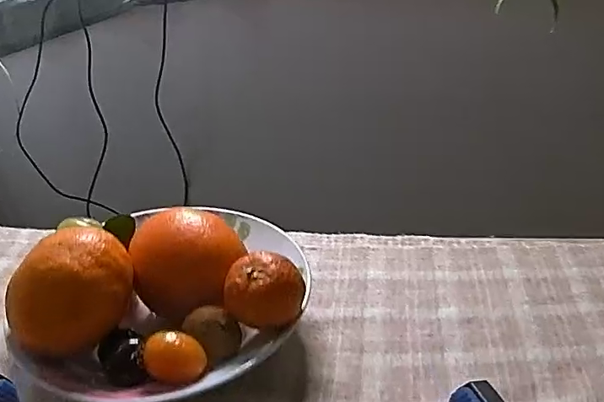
The mandarin @ column 265, row 288 is roughly 3.9 centimeters across.
The brown kiwi @ column 214, row 330 sits 24.7 centimeters from the camera.
Of the dark plum-like fruit @ column 121, row 356 and the bench @ column 438, row 309, the lower depth value goes to the dark plum-like fruit.
Along the camera's viewing axis, the mandarin @ column 265, row 288 is 23.8 centimeters out.
Judging by eye, the small tangerine @ column 174, row 357 is 23.2 centimeters from the camera.
